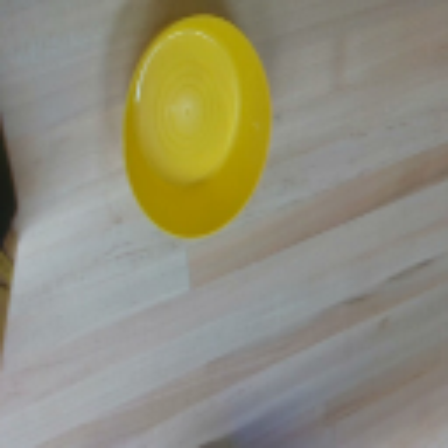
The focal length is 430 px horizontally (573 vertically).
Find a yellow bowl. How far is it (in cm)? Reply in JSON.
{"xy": [197, 124], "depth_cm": 34.9}
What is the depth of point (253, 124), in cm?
35.7
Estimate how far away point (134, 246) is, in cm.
37.7
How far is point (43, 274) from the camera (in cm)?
35.7
